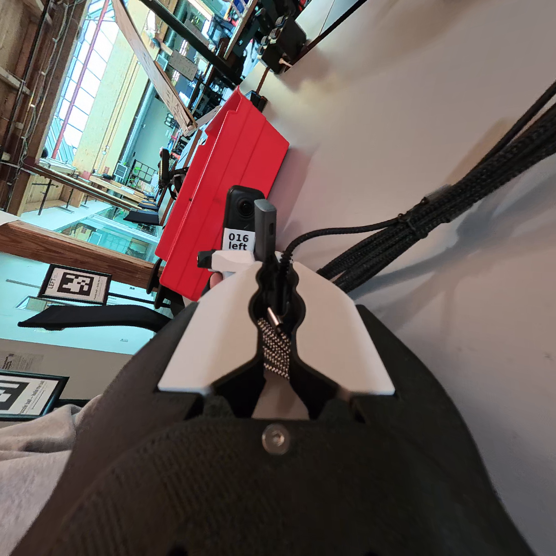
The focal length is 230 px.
**Question:** Find the depth of the white table located at x=421, y=120. (Unit: mm)
**Answer:** 185 millimetres

**Question:** Can you tell how far the point at x=224, y=204 is from the camera (mm)?
**Answer:** 334 millimetres

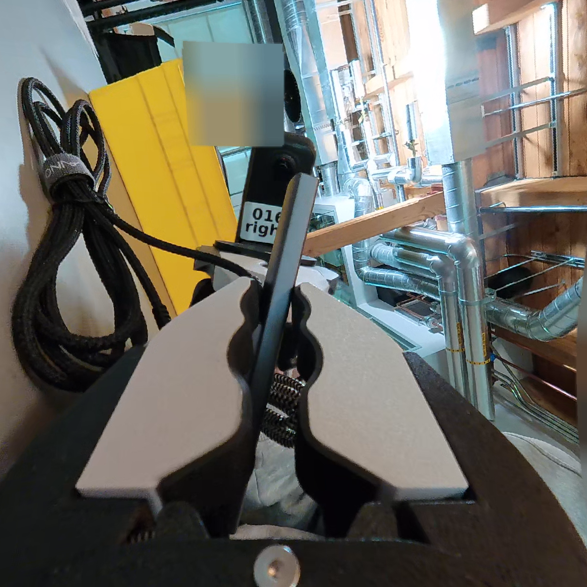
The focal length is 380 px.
**Question:** Find the depth of the point at x=119, y=245. (Unit: mm)
**Answer:** 146 millimetres

**Question:** Can you tell how far the yellow bin located at x=157, y=188 is from the camera (mm)?
**Answer:** 413 millimetres

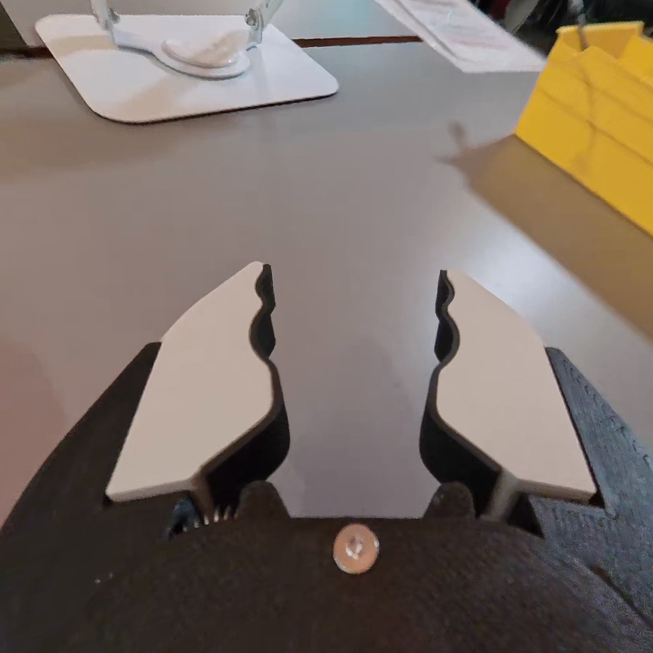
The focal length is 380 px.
**Question:** Find the depth of the white stand located at x=186, y=78. (Unit: mm)
**Answer:** 319 millimetres

**Question:** Can you tell how far the bare grey table located at x=205, y=194 is from the camera (mm)?
**Answer:** 257 millimetres

